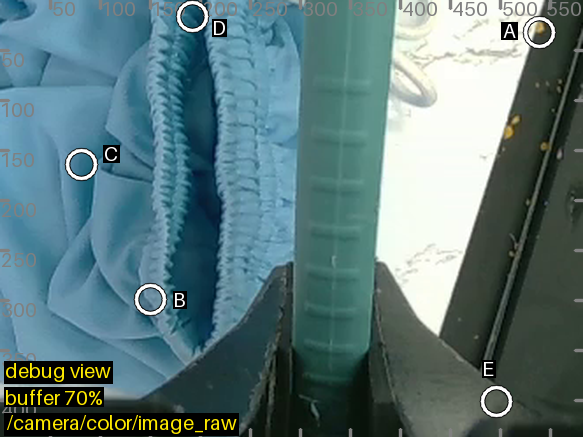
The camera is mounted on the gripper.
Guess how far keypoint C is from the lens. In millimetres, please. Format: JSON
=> {"estimate_mm": 289}
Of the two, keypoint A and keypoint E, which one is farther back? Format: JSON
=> {"estimate": "keypoint A"}
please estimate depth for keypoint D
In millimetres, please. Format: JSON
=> {"estimate_mm": 268}
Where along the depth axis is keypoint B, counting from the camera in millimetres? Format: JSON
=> {"estimate_mm": 246}
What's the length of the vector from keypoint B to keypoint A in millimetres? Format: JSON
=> {"estimate_mm": 227}
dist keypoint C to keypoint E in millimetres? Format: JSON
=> {"estimate_mm": 241}
